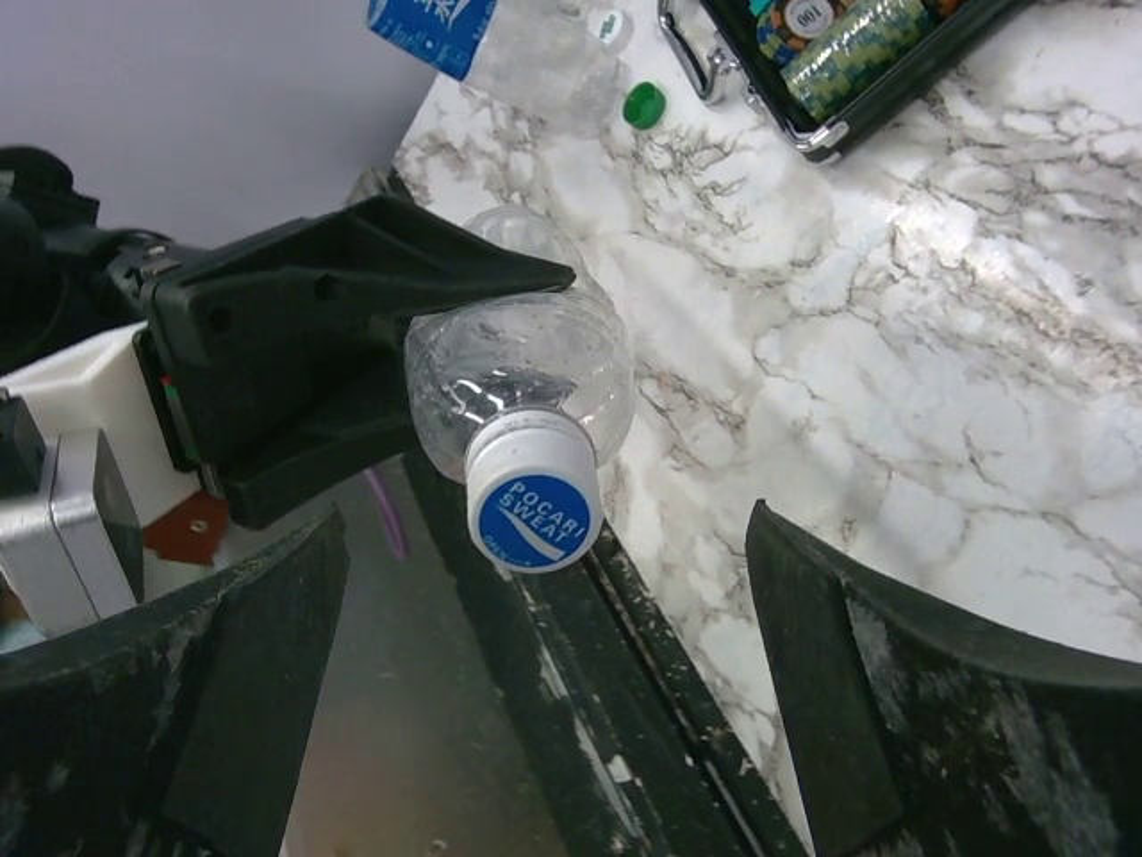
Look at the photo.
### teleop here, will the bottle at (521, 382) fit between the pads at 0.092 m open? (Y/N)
Y

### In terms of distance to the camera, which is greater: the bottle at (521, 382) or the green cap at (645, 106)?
The green cap

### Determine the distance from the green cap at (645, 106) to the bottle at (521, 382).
0.38 m

